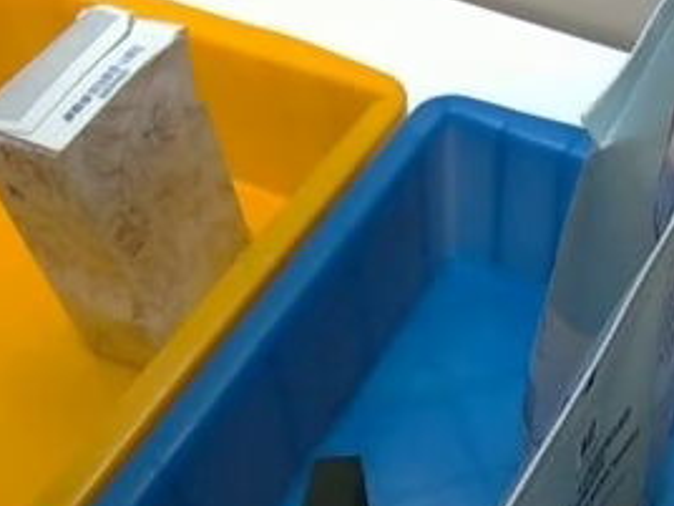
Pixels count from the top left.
Q: What depth would a depth sensor at the camera report for the point at (494, 303), in centimetres?
A: 37.5 centimetres
Q: What depth would a depth sensor at the camera report for the point at (64, 1), in centimetres?
A: 42.2 centimetres
Q: What depth would a depth sensor at the camera report for the point at (169, 479), in centimetres?
A: 26.6 centimetres
Q: What depth would a depth sensor at the camera report for the point at (458, 192), in centimetres?
A: 37.3 centimetres
Q: What depth would a depth sensor at the camera report for the point at (255, 28), in centimetres?
A: 38.2 centimetres
Q: What depth would a depth sensor at the camera report for the point at (220, 419), in centimetres?
A: 27.9 centimetres
Q: From where this photo was taken, how far away is the point at (124, 434), in centimetres?
A: 26.5 centimetres
Q: For the log: distance between the point at (124, 434) and the point at (458, 192), in centimetres?
A: 16.3 centimetres
